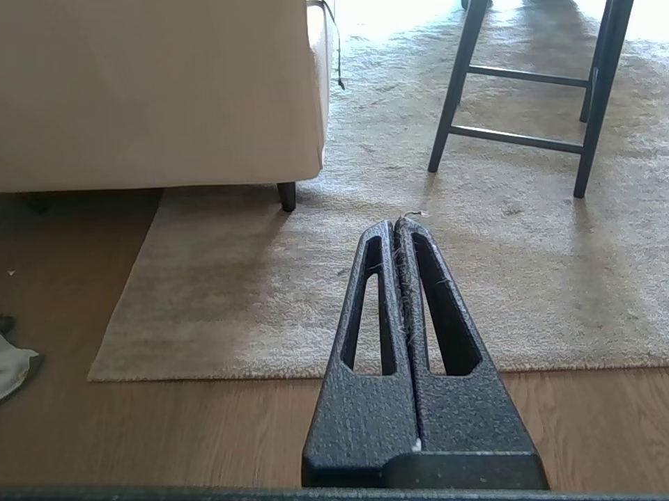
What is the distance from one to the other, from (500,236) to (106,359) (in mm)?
860

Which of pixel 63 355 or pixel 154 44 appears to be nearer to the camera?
pixel 154 44

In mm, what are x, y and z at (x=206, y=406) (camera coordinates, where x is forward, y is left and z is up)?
(805, 226, -277)

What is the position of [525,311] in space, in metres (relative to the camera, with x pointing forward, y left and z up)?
(0.874, -0.382, -0.122)

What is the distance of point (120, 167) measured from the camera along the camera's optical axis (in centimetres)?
95.9

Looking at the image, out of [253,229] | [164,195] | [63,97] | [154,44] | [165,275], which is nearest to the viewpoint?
[154,44]

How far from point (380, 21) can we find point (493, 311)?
1.441m

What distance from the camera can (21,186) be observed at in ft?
3.291

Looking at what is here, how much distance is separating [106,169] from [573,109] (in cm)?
129.6

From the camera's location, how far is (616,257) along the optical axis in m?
0.946

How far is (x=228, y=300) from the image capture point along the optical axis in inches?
37.27

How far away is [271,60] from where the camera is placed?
77.8 cm

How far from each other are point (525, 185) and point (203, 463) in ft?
3.125

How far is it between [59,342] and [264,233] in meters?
0.468

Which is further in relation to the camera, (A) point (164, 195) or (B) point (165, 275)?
(A) point (164, 195)

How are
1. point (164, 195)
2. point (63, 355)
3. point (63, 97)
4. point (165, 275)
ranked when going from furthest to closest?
point (164, 195), point (165, 275), point (63, 355), point (63, 97)

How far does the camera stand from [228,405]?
0.803 metres

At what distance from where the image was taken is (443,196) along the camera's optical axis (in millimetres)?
1117

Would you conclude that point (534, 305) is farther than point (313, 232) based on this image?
No

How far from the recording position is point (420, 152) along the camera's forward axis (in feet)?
4.093

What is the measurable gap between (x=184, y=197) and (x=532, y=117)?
1032 millimetres

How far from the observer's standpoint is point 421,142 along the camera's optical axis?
1277mm

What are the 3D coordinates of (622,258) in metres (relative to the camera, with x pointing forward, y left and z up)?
(0.945, -0.631, -0.018)
